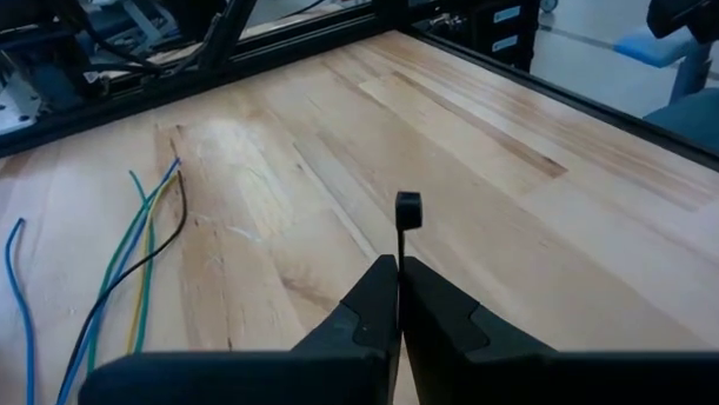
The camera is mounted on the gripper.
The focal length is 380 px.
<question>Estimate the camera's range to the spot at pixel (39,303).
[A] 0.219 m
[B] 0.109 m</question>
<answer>A</answer>
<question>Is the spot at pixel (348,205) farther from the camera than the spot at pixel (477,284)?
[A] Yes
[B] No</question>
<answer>A</answer>
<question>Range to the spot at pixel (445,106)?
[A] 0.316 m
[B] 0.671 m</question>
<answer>A</answer>
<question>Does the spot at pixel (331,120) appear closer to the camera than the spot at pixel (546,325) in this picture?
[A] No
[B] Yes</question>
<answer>A</answer>
